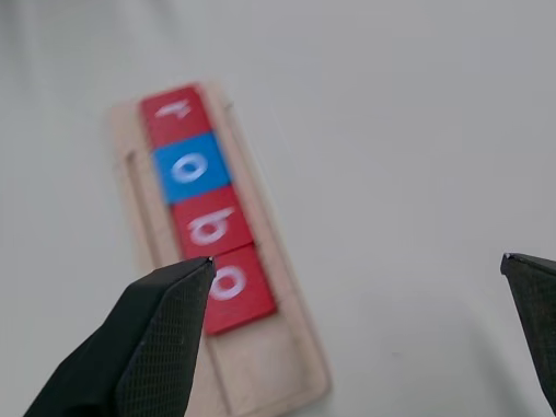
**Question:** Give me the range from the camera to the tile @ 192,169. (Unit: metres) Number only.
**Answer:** 0.218

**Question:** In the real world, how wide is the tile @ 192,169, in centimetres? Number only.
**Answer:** 3.3

